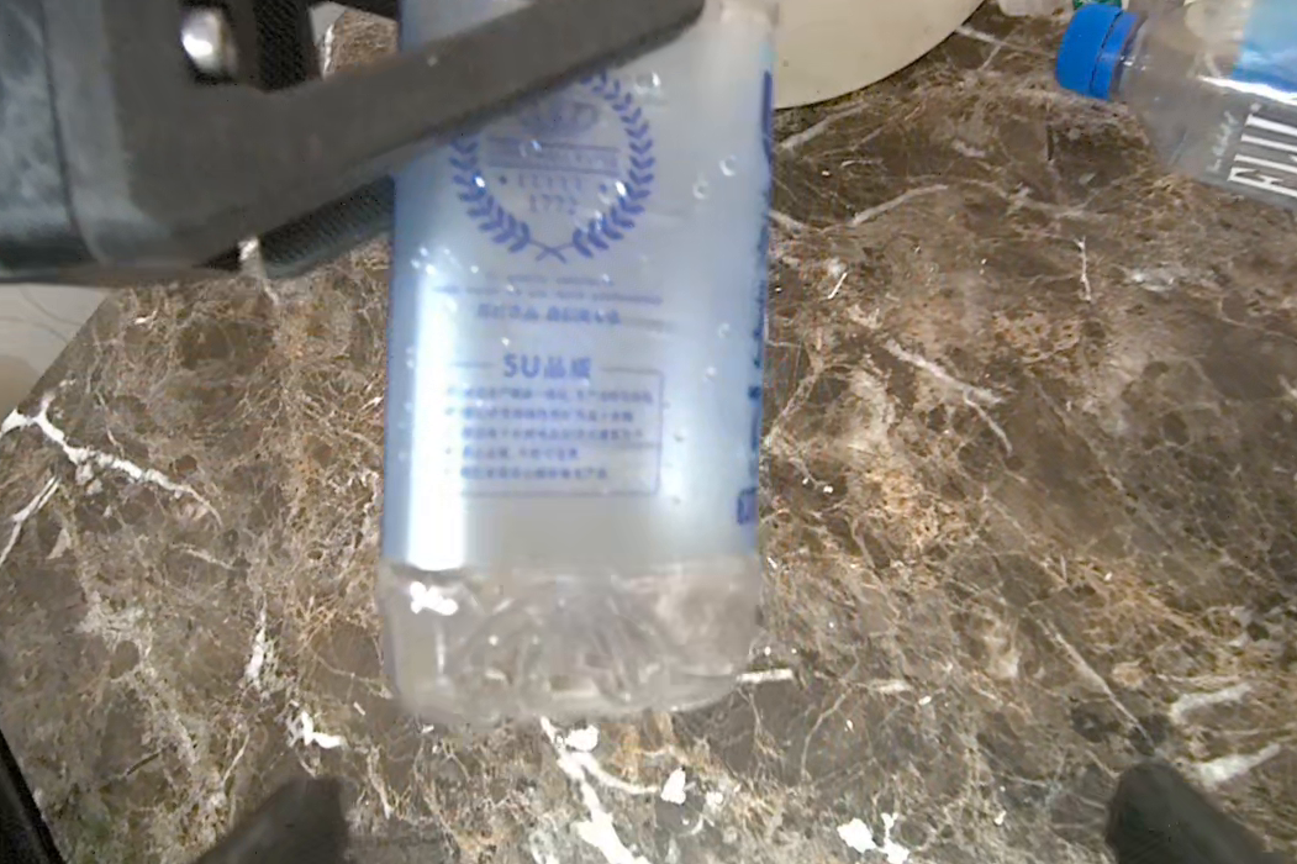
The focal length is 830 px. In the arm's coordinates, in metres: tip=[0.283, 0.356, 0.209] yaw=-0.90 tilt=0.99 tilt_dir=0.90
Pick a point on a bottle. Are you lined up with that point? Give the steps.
Bottle: at (569, 591)
Where the gripper would land if lowered straight down: (920, 804)
Offset right in the picture ≈ -0.027 m
Offset up in the picture ≈ 0.027 m
Picture right, in the arm's axes = (cos(yaw), sin(yaw)) = (cos(-0.90), sin(-0.90)) = (0.622, -0.783)
Picture up, in the arm's axes = (-sin(yaw), cos(yaw)) = (0.783, 0.622)
Move = offset right * picture right + offset up * picture up = -0.027 * (0.622, -0.783) + 0.027 * (0.783, 0.622) = (0.004, 0.038) m
Target = tip + move = (0.283, 0.356) + (0.004, 0.038) = (0.287, 0.394) m
Distance to move = sqrt(0.004^2 + 0.038^2) = 0.038 m
Lined up (within 0.02 m)? 0.038 >= 0.02, so no
